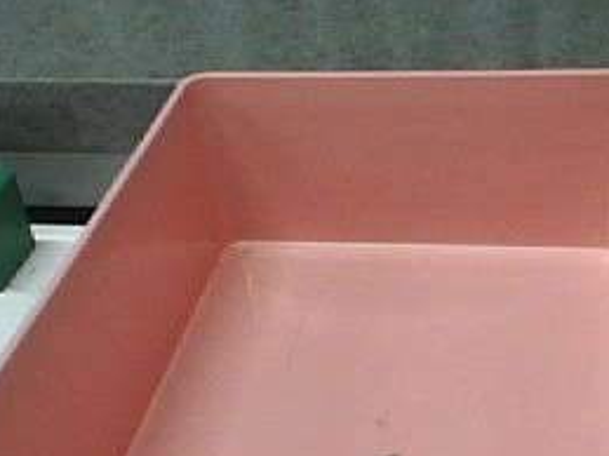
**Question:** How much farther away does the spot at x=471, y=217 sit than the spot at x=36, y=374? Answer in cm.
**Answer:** 17.8

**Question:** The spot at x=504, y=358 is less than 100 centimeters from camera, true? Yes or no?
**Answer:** yes

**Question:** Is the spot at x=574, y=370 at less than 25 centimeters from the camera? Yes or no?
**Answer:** no

